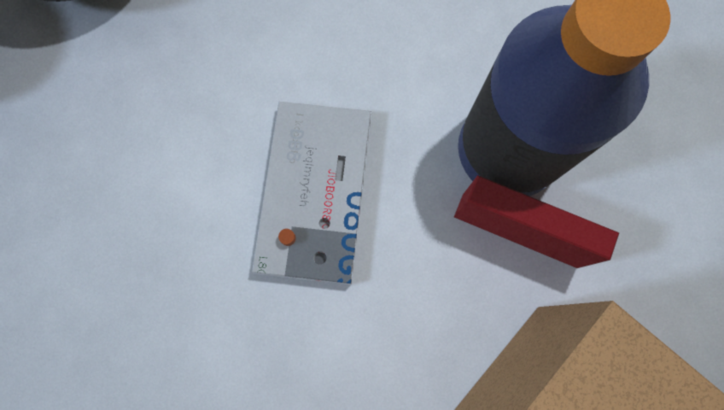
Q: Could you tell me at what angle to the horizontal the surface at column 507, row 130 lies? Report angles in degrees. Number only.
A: 89
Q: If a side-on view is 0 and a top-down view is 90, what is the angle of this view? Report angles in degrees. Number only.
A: 78
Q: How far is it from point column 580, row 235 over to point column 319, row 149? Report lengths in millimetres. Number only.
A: 139
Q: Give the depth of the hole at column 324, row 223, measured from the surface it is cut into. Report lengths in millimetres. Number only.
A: 5
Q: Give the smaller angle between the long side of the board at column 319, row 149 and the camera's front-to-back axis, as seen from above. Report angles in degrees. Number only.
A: 8
